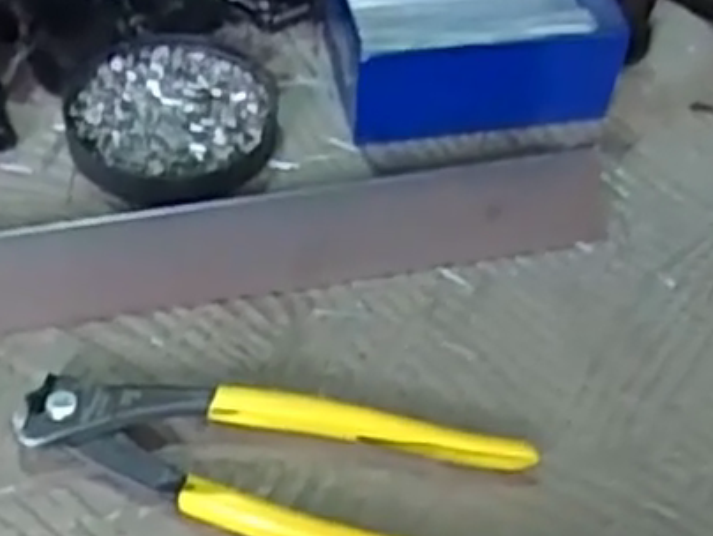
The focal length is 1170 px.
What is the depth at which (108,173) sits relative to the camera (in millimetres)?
459

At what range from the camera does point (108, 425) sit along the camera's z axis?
37.5 cm

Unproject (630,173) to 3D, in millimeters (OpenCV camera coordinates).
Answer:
(111, -38, 485)

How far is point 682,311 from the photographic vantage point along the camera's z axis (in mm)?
440

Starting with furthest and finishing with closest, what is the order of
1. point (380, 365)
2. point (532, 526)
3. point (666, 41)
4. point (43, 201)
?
point (666, 41), point (43, 201), point (380, 365), point (532, 526)

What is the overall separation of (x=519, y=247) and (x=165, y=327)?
0.453 ft

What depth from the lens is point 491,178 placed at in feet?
1.438

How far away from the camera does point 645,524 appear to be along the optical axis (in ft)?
1.240

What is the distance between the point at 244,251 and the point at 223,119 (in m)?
0.083

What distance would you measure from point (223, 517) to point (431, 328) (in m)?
0.110

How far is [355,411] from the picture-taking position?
1.264ft

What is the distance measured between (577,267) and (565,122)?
78 millimetres

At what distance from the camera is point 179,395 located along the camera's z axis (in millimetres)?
384

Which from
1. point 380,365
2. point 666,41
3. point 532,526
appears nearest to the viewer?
point 532,526

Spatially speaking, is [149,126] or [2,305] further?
[149,126]

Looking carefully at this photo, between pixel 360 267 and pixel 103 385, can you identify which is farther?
pixel 360 267

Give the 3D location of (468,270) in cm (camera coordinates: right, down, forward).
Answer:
(4.2, 0.1, 44.5)

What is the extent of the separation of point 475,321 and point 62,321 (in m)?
0.149

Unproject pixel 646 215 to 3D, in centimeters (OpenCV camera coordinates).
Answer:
(11.4, -2.0, 47.0)

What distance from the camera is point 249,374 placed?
40.6 cm

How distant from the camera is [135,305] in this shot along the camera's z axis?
1.378 feet

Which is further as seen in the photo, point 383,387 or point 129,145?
point 129,145

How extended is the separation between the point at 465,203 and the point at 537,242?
0.036m
